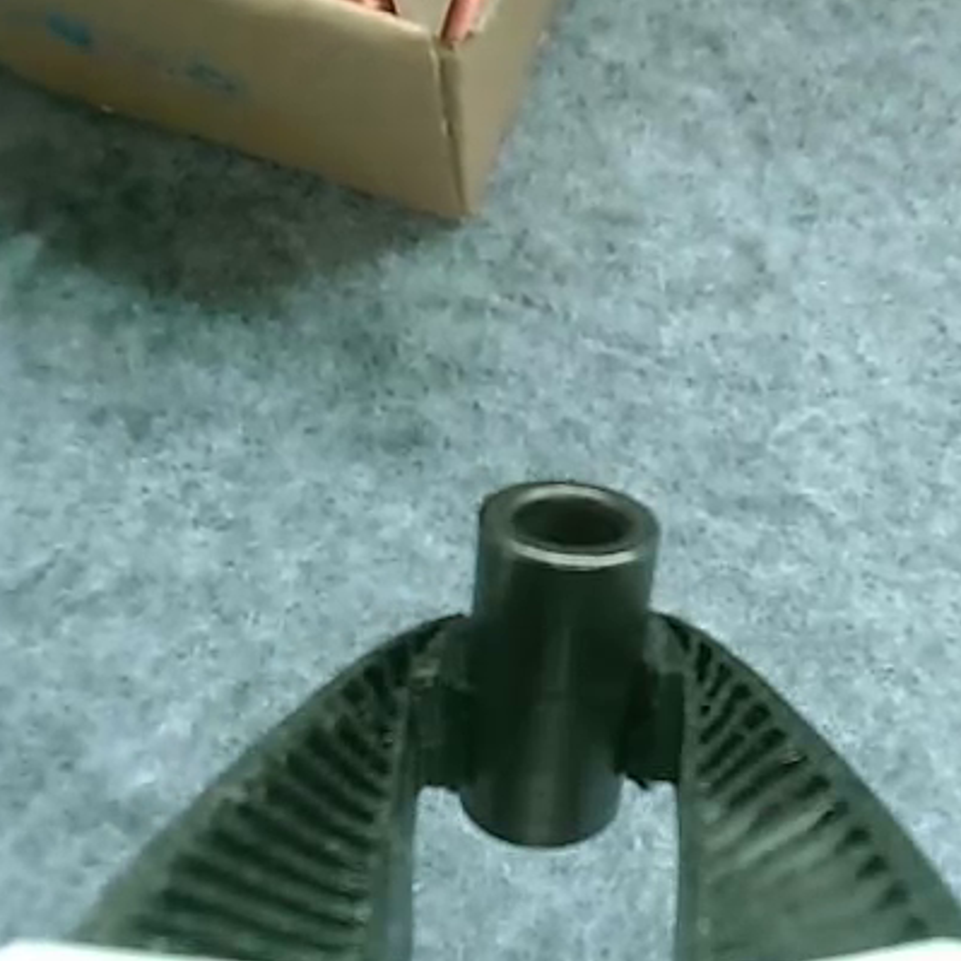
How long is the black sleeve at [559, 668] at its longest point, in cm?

Approximately 3.9 cm.

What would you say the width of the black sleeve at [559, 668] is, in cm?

Close to 1.9 cm.

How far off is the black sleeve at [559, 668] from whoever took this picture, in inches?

Roughly 4.3 in from the viewpoint.

